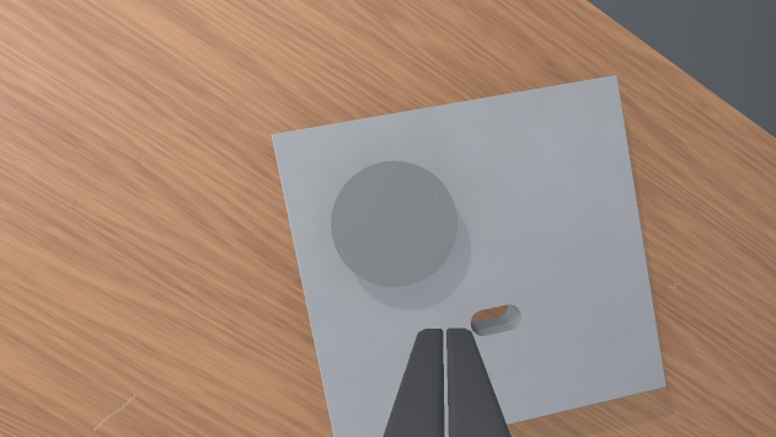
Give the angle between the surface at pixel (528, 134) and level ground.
0°.
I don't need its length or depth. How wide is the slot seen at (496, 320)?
10mm.
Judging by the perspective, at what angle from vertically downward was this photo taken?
3°.
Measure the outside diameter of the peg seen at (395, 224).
45mm.
